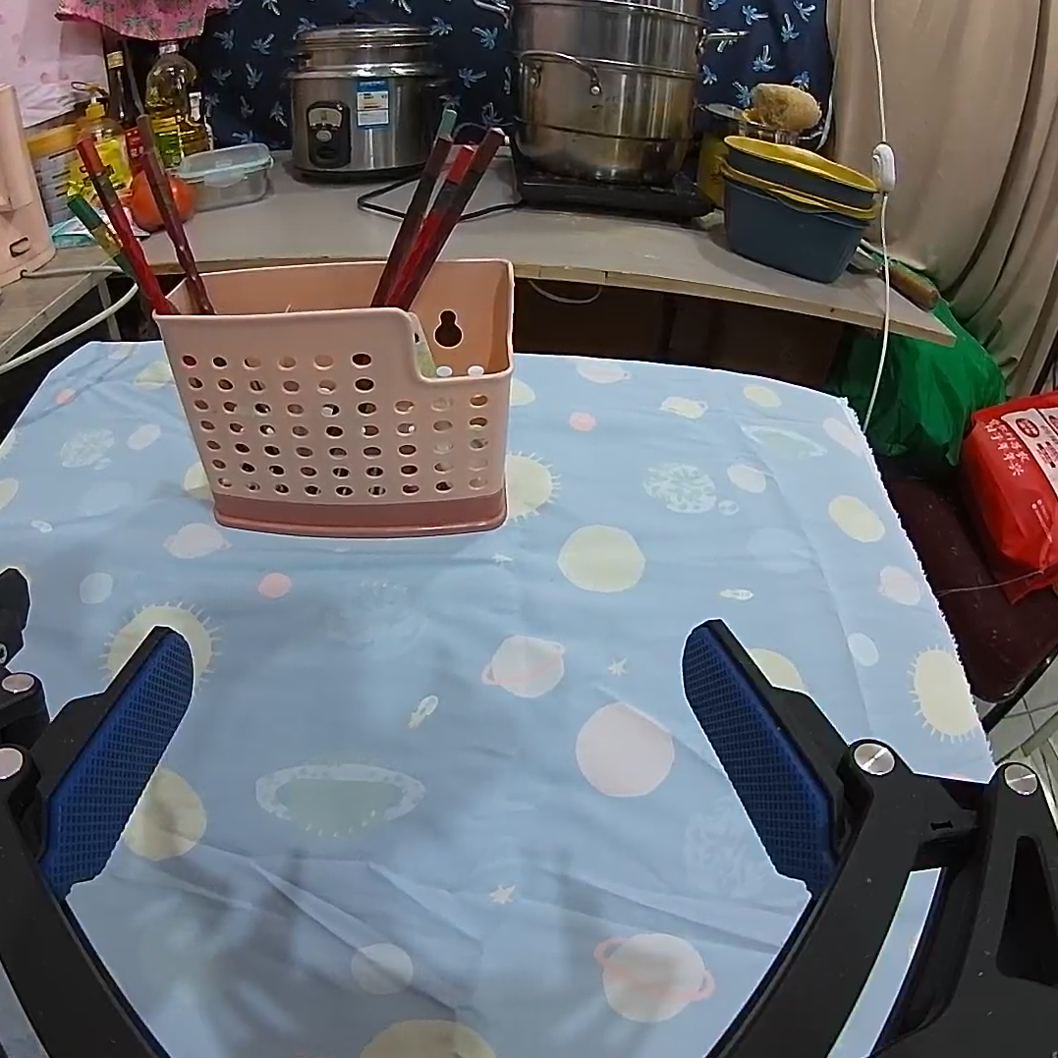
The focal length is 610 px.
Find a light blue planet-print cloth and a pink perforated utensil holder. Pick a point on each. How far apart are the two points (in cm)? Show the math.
Light blue planet-print cloth: pixel (437, 825), depth ≈ 22.8 cm
Pink perforated utensil holder: pixel (312, 413), depth ≈ 31.4 cm
Gap across the image ≈ 19.3 cm
Depth gap = 31.4 - 22.8 = 8.6 cm
Total distance = √(gap across the image² + depth gap²) = √(19.3² + 8.6²) = 21.1 cm
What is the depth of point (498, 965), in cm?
17.7
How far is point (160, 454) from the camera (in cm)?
43.0
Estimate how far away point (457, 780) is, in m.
0.245
